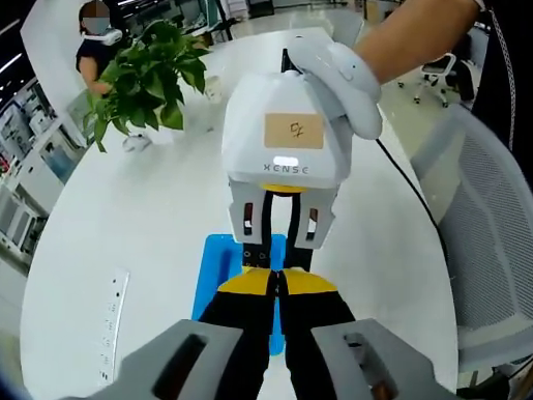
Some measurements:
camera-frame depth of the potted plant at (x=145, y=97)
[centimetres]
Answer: 41.9 centimetres
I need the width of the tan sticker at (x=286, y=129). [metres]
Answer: 0.015 metres
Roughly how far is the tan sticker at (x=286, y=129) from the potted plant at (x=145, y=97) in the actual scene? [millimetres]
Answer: 470 millimetres
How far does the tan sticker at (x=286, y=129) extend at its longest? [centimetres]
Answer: 2.5 centimetres
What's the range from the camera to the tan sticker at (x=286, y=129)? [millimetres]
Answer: 94 millimetres
